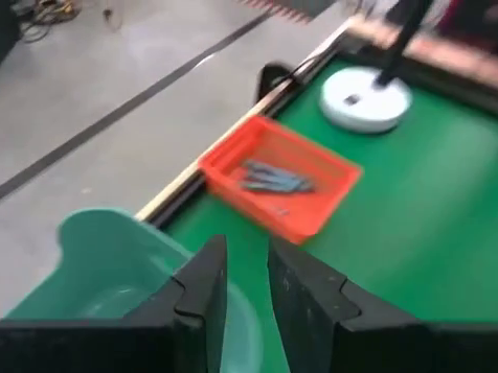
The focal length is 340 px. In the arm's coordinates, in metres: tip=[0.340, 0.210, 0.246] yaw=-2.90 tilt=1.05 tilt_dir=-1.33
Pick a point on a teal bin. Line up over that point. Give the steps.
Teal bin: pixel (122, 259)
Spot straight below the gripper: (234, 364)
Gap right in the image ≈ -0.101 m
Gap up in the image ≈ 0.102 m
Image right, in the arm's axes = (cos(yaw), sin(yaw)) = (cos(-2.90), sin(-2.90)) = (-0.971, -0.239)
Image up, in the arm's axes = (-sin(yaw), cos(yaw)) = (0.239, -0.971)
Move = gap right × image right + gap up × image up = -0.101 × (-0.971, -0.239) + 0.102 × (0.239, -0.971) = (0.122, -0.075) m
New position = tip + move = (0.340, 0.210) + (0.122, -0.075) = (0.462, 0.135) m
Distance to move = √(0.122² + (-0.075)²) = 0.143 m
Lined up before moving (within 0.02 m)? 0.143 ≥ 0.02, so no
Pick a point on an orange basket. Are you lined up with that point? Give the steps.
Orange basket: pixel (262, 137)
Spot straight below the gripper: (234, 364)
Gap right in the image ≈ 0.046 m
Gap up in the image ≈ 0.284 m
Image right, in the arm's axes = (cos(yaw), sin(yaw)) = (cos(-2.90), sin(-2.90)) = (-0.971, -0.239)
Image up, in the arm's axes = (-sin(yaw), cos(yaw)) = (0.239, -0.971)
Move = gap right × image right + gap up × image up = 0.046 × (-0.971, -0.239) + 0.284 × (0.239, -0.971) = (0.023, -0.287) m
New position = tip + move = (0.340, 0.210) + (0.023, -0.287) = (0.363, -0.077) m
Distance to move = √(0.023² + (-0.287)²) = 0.288 m
Lined up (within 0.02 m)? 0.288 ≥ 0.02, so no
